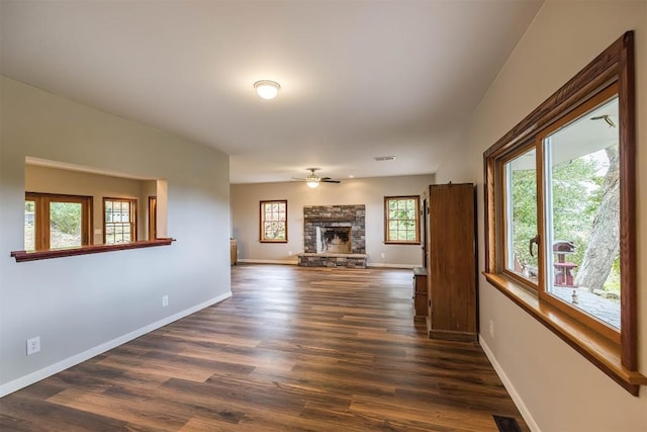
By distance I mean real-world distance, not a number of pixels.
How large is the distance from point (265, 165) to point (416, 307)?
156 inches

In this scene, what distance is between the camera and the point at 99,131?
299 cm

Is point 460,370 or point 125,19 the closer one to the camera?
point 125,19

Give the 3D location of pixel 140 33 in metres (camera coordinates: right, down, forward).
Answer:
(-1.10, -1.09, 1.76)

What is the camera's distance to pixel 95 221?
245 inches

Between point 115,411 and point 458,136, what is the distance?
4.52 meters

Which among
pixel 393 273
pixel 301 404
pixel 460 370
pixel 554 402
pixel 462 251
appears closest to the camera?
pixel 554 402

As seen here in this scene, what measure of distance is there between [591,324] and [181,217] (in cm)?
417

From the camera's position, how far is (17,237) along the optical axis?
2.32 m

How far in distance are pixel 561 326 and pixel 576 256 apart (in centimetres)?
39

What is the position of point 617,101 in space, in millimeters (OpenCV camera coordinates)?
(1167, -454, 1171)

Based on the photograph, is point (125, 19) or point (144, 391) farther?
point (144, 391)

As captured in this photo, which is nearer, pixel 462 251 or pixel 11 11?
pixel 11 11

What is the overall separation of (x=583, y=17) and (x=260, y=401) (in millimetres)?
2806

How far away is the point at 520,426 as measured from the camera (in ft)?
5.96

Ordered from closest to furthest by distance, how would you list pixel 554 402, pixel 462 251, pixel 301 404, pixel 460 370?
1. pixel 554 402
2. pixel 301 404
3. pixel 460 370
4. pixel 462 251

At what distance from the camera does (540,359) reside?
5.51 feet

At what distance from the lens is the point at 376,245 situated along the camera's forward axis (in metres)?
8.16

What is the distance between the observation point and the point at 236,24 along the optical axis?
1.68m

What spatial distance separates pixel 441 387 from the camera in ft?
7.40

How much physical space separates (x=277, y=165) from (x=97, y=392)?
4604 millimetres

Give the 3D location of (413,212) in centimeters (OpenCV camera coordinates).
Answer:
(244, -8, 794)

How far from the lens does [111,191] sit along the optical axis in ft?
21.6
